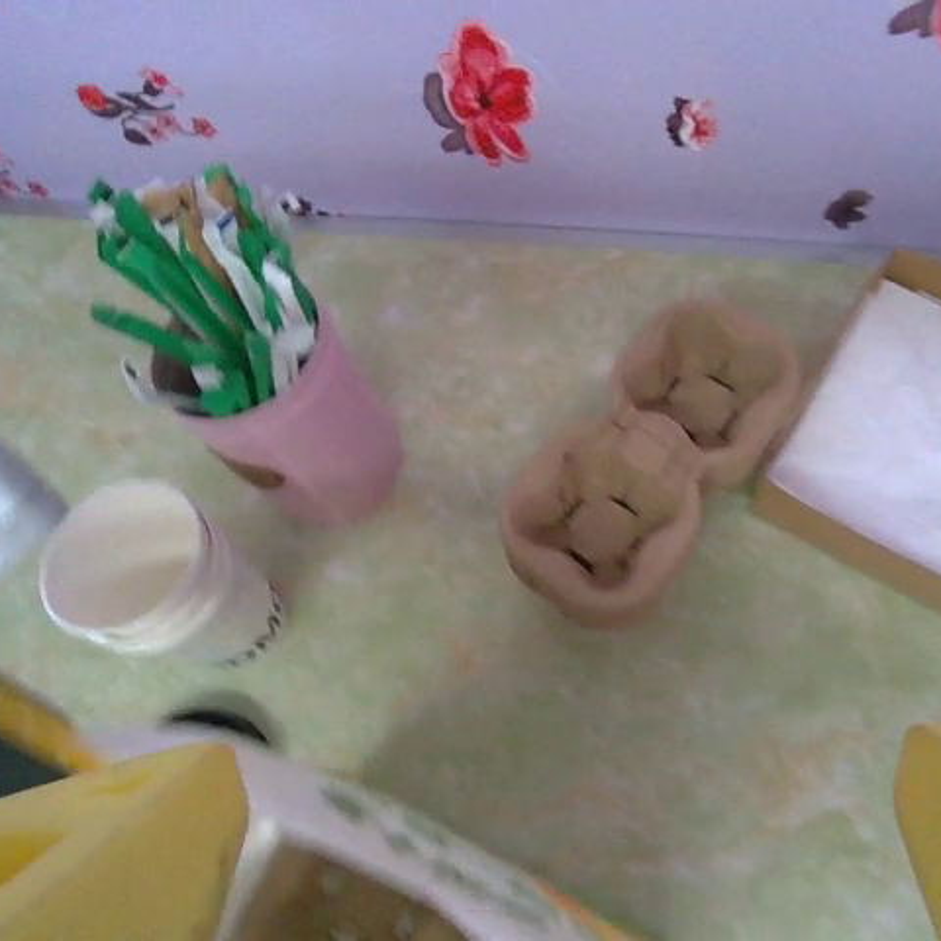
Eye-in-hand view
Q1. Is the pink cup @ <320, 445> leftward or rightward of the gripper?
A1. The answer is left.

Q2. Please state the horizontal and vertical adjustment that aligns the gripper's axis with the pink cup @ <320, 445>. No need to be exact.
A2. It's 0.15 m to the left and 0.11 m down.

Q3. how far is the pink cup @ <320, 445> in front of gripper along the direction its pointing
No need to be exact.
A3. Around 0.36 m to go.

